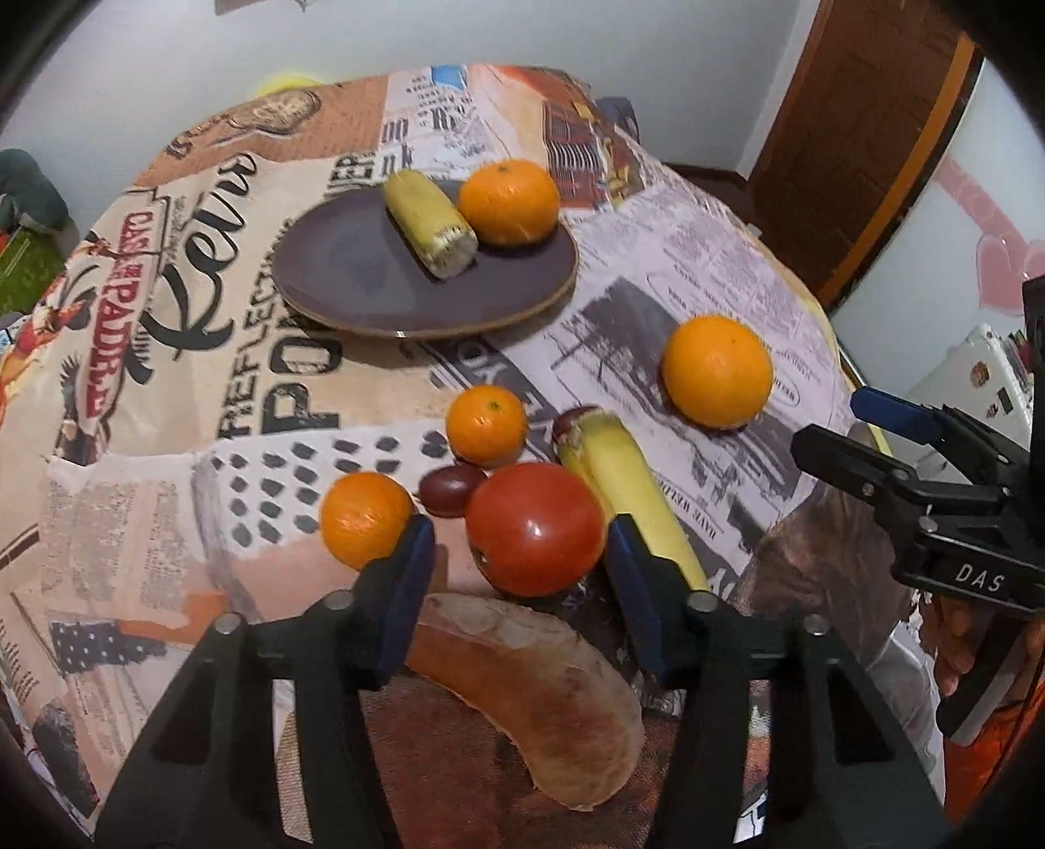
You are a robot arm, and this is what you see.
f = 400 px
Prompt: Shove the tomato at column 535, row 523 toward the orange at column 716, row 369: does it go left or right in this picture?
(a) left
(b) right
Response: b

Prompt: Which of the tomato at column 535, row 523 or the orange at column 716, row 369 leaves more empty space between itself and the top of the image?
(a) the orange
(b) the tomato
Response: b

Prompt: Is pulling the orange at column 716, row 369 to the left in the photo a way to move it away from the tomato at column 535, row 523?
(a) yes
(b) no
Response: b

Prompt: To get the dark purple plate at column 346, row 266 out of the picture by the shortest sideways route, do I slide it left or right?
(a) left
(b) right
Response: a

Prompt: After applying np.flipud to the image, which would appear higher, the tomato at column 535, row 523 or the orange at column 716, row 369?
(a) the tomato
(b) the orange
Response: a

